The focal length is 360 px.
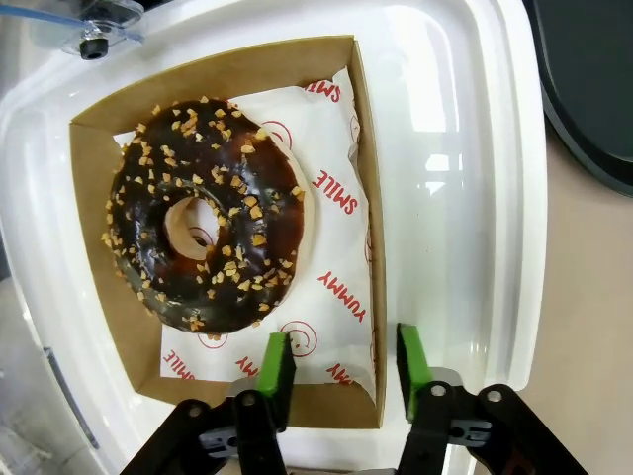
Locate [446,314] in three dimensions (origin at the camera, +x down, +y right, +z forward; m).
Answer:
(0.030, 0.055, 0.144)

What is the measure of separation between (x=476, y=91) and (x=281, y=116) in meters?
0.075

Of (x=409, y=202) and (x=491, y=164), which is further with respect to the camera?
(x=409, y=202)

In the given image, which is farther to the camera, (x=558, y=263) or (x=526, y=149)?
(x=558, y=263)

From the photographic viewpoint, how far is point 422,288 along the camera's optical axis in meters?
0.143

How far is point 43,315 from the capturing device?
0.202 m

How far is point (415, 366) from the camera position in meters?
0.114

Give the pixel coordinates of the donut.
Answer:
(207,213)

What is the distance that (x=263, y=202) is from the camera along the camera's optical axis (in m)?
0.116

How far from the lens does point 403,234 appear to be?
13.9 cm

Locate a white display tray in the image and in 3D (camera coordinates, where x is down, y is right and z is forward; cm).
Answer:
(464,198), at (-1.7, 5.7, 12.8)

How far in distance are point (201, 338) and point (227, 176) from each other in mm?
94

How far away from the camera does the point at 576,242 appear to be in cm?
12.6

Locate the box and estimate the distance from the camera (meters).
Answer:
(94, 247), 0.145 meters

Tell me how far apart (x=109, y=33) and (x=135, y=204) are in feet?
0.227

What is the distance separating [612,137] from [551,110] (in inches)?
1.49

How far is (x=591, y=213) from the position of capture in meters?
0.121

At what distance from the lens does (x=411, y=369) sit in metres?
0.113

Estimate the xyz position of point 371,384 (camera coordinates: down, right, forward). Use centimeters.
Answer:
(6.4, 2.5, 15.2)
